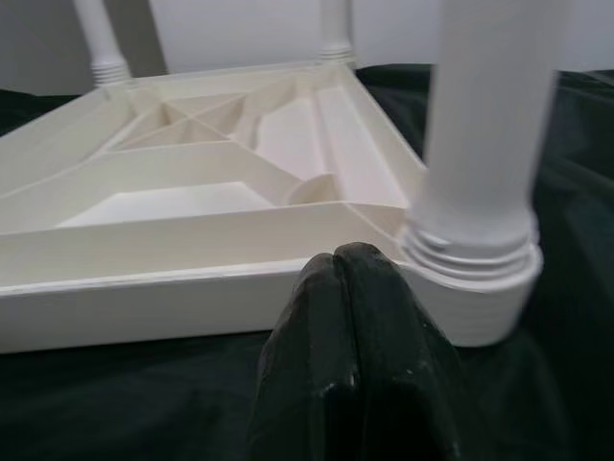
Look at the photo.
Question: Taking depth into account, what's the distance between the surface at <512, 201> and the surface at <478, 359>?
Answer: ~0.064 m

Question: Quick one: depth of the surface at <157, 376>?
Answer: It's 0.151 m away.

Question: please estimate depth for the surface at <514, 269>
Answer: It's 0.138 m away.

